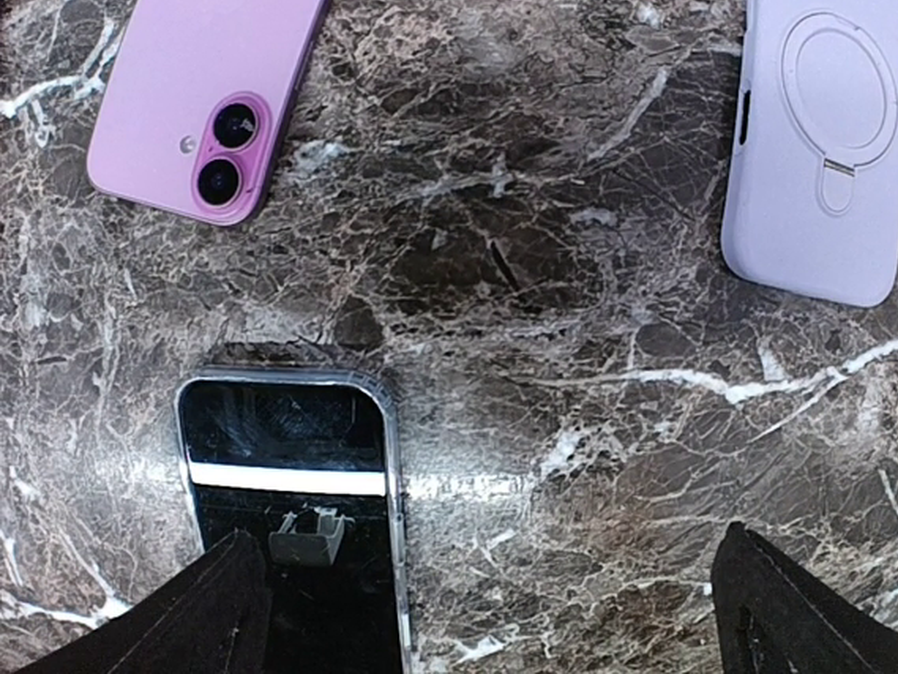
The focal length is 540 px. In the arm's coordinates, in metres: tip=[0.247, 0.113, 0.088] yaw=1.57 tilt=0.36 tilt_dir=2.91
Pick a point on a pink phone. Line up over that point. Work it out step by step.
Pink phone: pixel (223, 59)
Going straight down, the gripper lands at: (473, 434)
Error right in the picture ≈ -0.078 m
Error up in the picture ≈ 0.122 m
Picture right, in the arm's axes = (cos(yaw), sin(yaw)) = (cos(1.57), sin(1.57)) = (0.001, 1.000)
Picture up, in the arm's axes = (-sin(yaw), cos(yaw)) = (-1.000, 0.001)
Move = error right × picture right + error up × picture up = -0.078 × (0.001, 1.000) + 0.122 × (-1.000, 0.001) = (-0.122, -0.078) m
Goal = tip + move = (0.247, 0.113) + (-0.122, -0.078) = (0.125, 0.035) m
Distance to move = √((-0.122)² + (-0.078)²) = 0.145 m
Already lined up (within 0.02 m)? 0.145 ≥ 0.02, so no
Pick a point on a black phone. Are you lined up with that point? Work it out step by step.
Black phone: pixel (292, 523)
Going straight down, the gripper lands at: (473, 434)
Error right in the picture ≈ -0.061 m
Error up in the picture ≈ -0.029 m
Picture right, in the arm's axes = (cos(yaw), sin(yaw)) = (cos(1.57), sin(1.57)) = (0.001, 1.000)
Picture up, in the arm's axes = (-sin(yaw), cos(yaw)) = (-1.000, 0.001)
Move = error right × picture right + error up × picture up = -0.061 × (0.001, 1.000) + (-0.029) × (-1.000, 0.001) = (0.029, -0.061) m
Goal = tip + move = (0.247, 0.113) + (0.029, -0.061) = (0.276, 0.052) m
Distance to move = √(0.029² + (-0.061)²) = 0.068 m
Lined up (within 0.02 m)? 0.068 ≥ 0.02, so no
